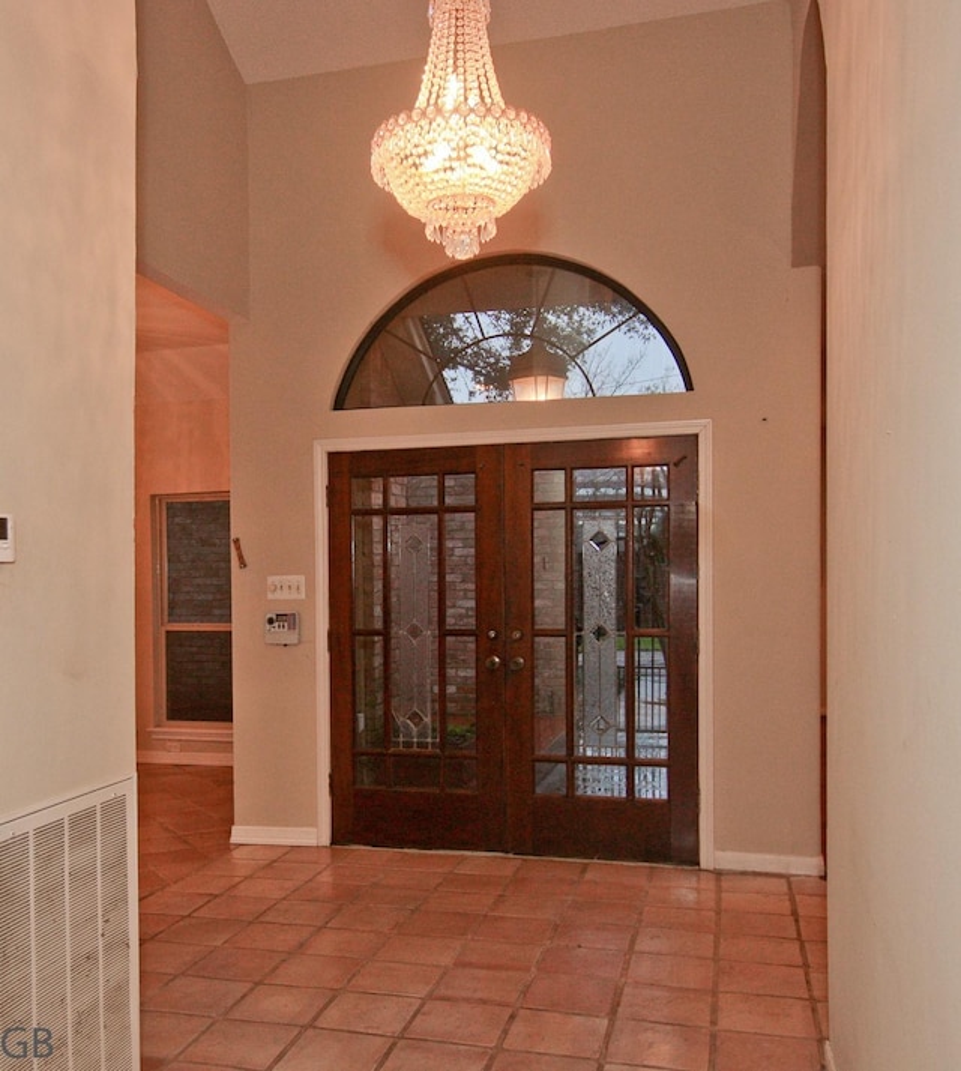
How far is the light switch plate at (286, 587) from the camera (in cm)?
508.6
